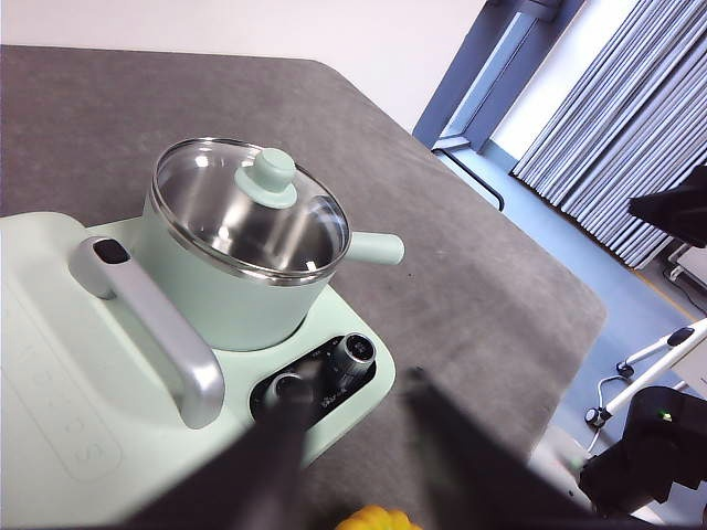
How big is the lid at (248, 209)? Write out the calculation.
Real size: about 15.5 cm
Edges: (153, 183), (349, 237)
Size in pixels = sqrt((349 - 153)^2 + (237 - 183)^2) = 203 px
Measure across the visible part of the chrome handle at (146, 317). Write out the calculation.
Real size: about 13.9 cm
Edges: (86, 238), (219, 413)
Size in pixels = sqrt((219 - 86)^2 + (413 - 238)^2) = 220 px
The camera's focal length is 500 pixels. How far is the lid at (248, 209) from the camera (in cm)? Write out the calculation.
Distance = focal length * real size / size in pixels = 500 * 15.5 / 203 = 38.2 cm
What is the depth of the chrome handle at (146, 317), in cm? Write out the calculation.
Distance = focal length * real size / size in pixels = 500 * 13.9 / 220 = 31.6 cm
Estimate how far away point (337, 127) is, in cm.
90.5
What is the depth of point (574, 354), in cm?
72.5
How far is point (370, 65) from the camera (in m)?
1.27
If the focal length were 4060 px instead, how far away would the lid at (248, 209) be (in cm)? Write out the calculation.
Distance = focal length * real size / size in pixels = 4060 * 15.5 / 203 = 310.0 cm
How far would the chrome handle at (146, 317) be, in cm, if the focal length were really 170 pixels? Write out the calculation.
Distance = focal length * real size / size in pixels = 170 * 13.9 / 220 = 10.7 cm
